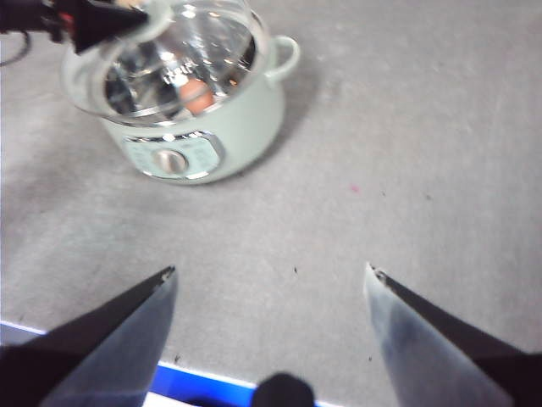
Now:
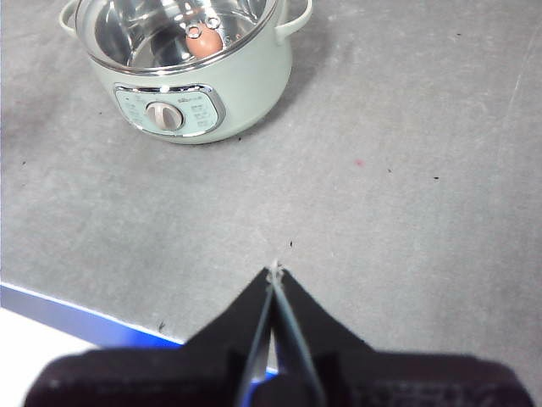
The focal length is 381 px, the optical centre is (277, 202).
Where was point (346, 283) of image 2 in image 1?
[351, 305]
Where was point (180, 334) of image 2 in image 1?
[195, 364]
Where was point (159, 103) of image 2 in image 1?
[165, 150]
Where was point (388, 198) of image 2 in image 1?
[384, 220]
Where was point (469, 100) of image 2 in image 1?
[454, 123]
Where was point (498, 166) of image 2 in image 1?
[486, 183]
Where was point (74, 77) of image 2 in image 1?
[86, 130]
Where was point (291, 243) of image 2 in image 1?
[296, 269]
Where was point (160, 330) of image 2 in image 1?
[176, 362]
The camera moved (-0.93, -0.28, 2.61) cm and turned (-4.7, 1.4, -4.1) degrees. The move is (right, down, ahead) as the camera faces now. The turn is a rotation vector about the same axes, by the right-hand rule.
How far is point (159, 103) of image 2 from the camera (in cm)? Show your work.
Same point in image 1: (165, 150)
Lens distortion: small
With the camera's turn undone = (165, 150) rotated by (4.7, -1.4, 4.1) degrees = (158, 109)
Parallax in y = 109 - 103 = 6 px, too small to triangulate
Depth ~ 39.8 cm
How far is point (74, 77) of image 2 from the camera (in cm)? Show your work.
Same point in image 1: (86, 130)
Lens distortion: small
With the camera's turn undone = (86, 130) rotated by (4.7, -1.4, 4.1) degrees = (77, 82)
Parallax in y = 82 - 77 = 5 px, too small to triangulate
Depth ~ 59.0 cm
